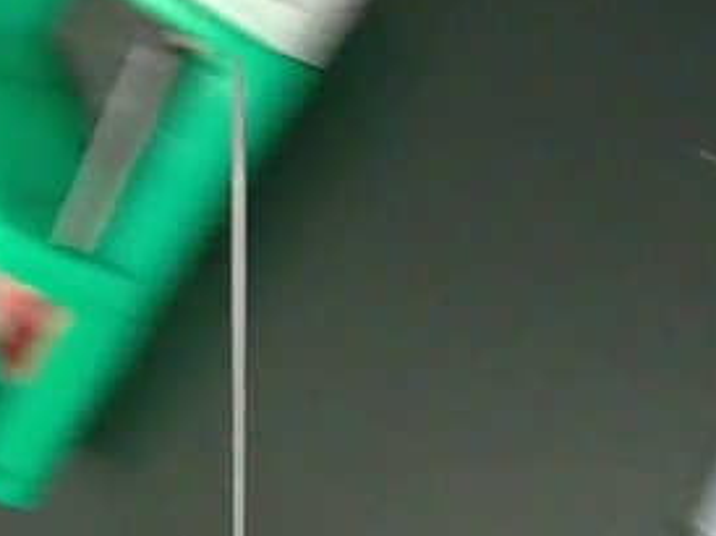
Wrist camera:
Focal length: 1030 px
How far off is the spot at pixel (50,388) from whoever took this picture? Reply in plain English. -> The spot at pixel (50,388) lies at roughly 40.7 cm from the camera.
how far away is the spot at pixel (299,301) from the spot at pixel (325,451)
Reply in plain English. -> In the real scene, the spot at pixel (325,451) and the spot at pixel (299,301) are separated by 5.4 cm, point to point.
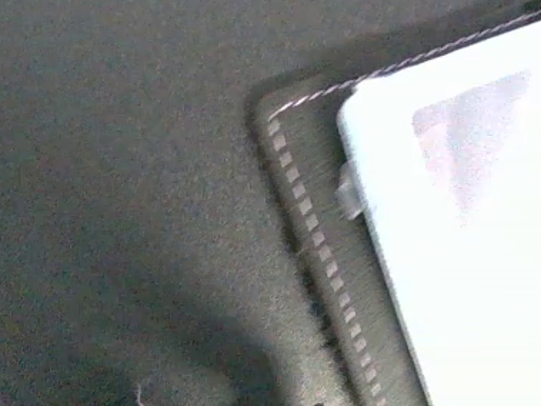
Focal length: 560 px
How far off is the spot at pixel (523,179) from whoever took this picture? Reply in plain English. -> The spot at pixel (523,179) lies at roughly 11.0 cm from the camera.
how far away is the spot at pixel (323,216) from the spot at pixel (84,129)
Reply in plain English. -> In the real scene, the spot at pixel (84,129) and the spot at pixel (323,216) are separated by 4.4 cm, point to point.
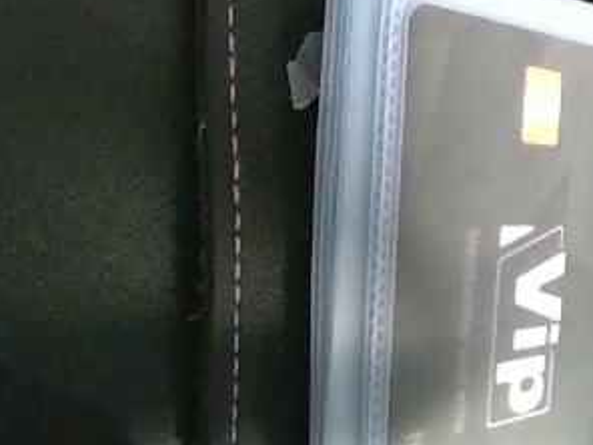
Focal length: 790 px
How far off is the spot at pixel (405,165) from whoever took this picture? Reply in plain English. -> The spot at pixel (405,165) lies at roughly 9.5 cm from the camera.
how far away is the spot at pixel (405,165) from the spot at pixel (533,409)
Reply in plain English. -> In the real scene, the spot at pixel (533,409) and the spot at pixel (405,165) are separated by 4.4 cm, point to point.
